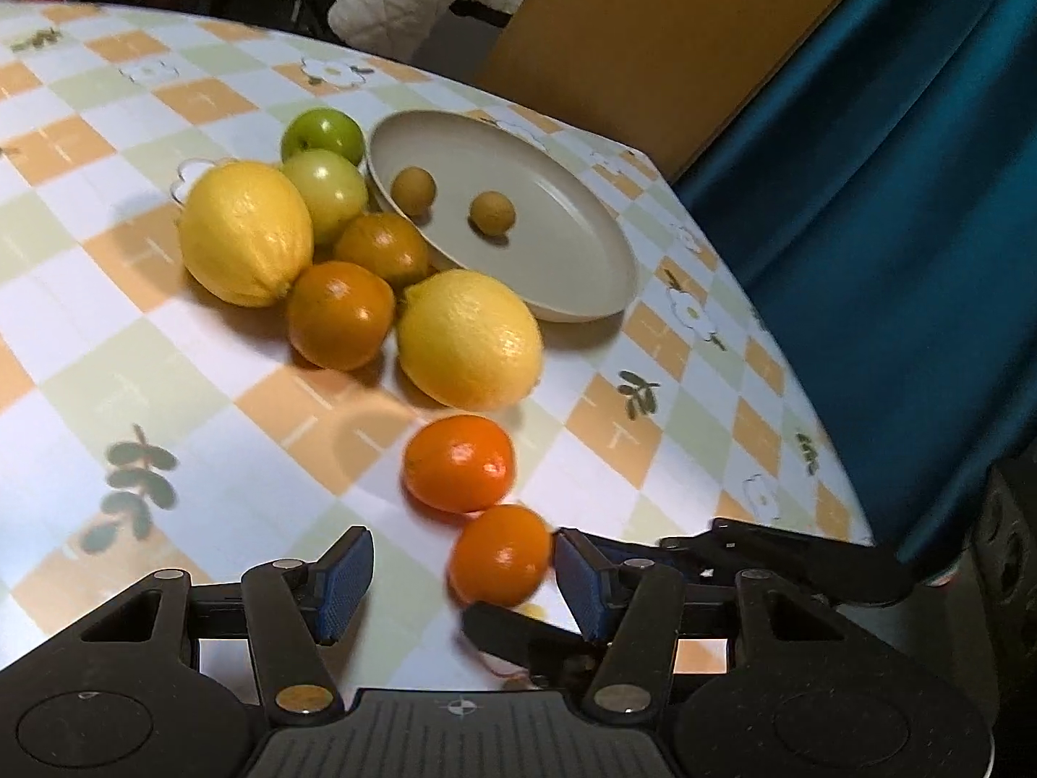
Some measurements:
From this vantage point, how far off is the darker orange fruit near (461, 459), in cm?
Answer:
about 19.4 centimeters
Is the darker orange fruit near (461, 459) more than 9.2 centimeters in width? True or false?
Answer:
false
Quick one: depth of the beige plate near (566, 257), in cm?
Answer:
about 35.4 centimeters
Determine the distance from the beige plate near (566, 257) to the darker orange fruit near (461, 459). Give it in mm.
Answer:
about 213 millimeters
